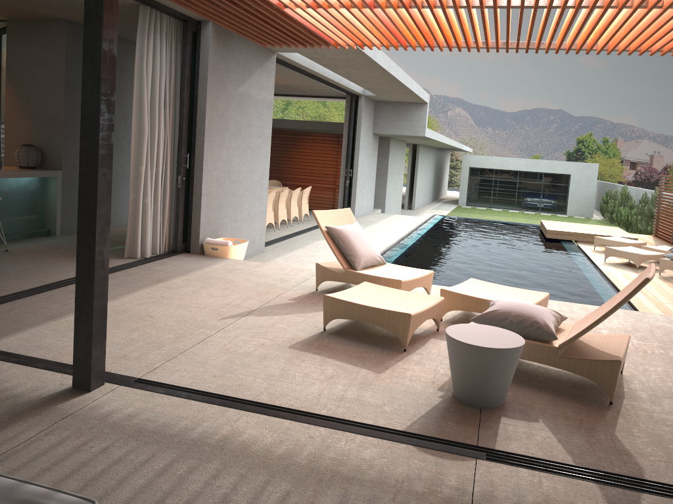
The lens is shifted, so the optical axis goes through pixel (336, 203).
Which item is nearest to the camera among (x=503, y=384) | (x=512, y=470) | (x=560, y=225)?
(x=512, y=470)

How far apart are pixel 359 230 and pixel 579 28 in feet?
9.59

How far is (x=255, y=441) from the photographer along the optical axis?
282 centimetres

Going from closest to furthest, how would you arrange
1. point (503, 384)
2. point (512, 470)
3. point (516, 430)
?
point (512, 470) → point (516, 430) → point (503, 384)

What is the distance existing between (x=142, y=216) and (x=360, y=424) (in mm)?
4649

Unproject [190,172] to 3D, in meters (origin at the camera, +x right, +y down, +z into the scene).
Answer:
(-1.90, -0.40, 7.55)

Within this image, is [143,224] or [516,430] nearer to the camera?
[516,430]

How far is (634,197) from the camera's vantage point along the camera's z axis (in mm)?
25592

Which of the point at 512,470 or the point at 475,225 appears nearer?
the point at 512,470

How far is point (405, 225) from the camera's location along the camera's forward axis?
48.7 feet

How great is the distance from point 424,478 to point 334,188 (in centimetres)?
1772

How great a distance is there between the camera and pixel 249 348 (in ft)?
13.7

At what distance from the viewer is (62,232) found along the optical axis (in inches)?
320

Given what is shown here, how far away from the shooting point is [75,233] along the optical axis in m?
8.33

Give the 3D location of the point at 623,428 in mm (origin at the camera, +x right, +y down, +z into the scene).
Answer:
(1625, 1280, 3291)

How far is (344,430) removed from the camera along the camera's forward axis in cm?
299

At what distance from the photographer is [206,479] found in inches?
97.4

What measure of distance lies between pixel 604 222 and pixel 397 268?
24674 millimetres

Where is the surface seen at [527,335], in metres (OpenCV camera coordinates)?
(1.29, 0.89, 3.93)

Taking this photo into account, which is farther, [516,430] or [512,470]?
[516,430]

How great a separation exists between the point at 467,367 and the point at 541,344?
70cm

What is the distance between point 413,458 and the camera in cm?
277

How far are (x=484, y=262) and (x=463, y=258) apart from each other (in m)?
0.44
